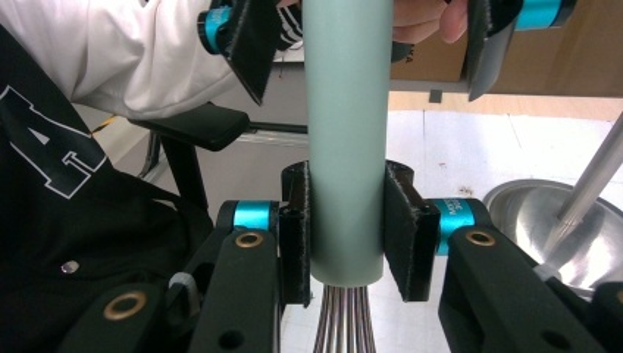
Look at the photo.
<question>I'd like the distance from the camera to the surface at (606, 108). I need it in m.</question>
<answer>About 0.498 metres.</answer>
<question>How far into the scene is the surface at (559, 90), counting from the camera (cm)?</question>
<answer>About 186.3 centimetres.</answer>
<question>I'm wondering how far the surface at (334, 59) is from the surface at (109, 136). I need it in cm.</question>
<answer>About 191.7 centimetres.</answer>
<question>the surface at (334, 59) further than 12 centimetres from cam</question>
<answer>No.</answer>
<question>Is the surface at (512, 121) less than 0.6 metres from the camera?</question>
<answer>Yes.</answer>
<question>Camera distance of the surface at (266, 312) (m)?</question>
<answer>About 0.050 metres.</answer>
